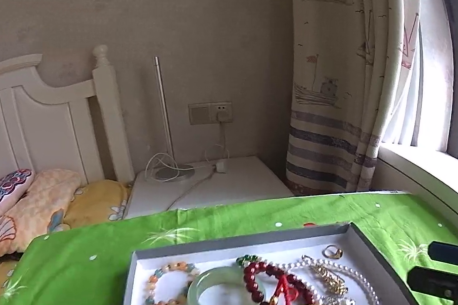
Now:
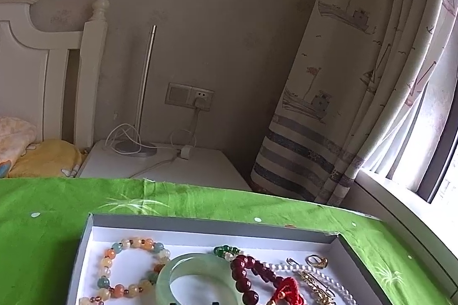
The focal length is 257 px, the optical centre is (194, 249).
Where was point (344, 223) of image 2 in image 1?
[367, 207]
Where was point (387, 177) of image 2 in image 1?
[412, 144]
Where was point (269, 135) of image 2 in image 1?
[292, 132]
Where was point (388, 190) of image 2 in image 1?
[410, 161]
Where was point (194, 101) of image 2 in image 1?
[216, 116]
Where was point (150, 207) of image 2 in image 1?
[183, 235]
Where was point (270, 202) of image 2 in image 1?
[290, 204]
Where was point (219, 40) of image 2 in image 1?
[220, 52]
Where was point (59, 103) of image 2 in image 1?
[94, 147]
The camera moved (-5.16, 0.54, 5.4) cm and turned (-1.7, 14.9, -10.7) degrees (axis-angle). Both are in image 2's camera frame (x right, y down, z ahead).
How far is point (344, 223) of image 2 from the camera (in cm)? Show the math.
Match in image 1: (367, 207)
Lens distortion: too large to triangulate
Depth by eye ≈ 39.9 cm
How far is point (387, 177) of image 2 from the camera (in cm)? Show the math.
Match in image 1: (412, 144)
Lens distortion: too large to triangulate
Depth by eye ≈ 62.4 cm
